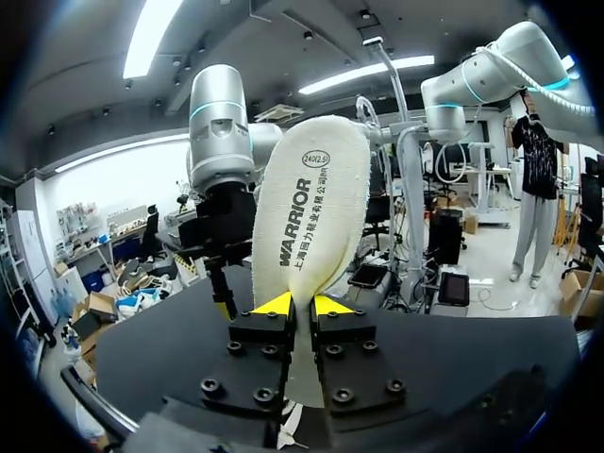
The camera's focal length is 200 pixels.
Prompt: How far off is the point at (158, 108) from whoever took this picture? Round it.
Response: 3.0 m

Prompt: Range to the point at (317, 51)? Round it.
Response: 2.7 m

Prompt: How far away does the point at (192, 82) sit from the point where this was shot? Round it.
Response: 2.4 m

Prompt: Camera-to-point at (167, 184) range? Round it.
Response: 3.8 m

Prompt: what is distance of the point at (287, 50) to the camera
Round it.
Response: 2.6 m

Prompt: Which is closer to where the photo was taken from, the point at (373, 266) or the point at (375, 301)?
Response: the point at (375, 301)

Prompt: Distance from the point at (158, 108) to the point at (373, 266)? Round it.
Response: 5.0 m

